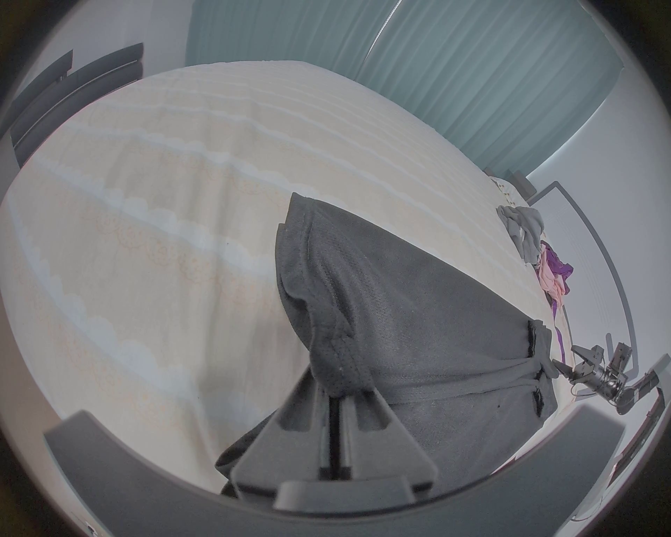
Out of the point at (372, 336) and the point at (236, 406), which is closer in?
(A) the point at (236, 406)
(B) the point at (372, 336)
(A)

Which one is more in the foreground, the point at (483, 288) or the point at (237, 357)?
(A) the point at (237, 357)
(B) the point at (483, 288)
(A)

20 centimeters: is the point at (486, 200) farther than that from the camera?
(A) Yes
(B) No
(A)

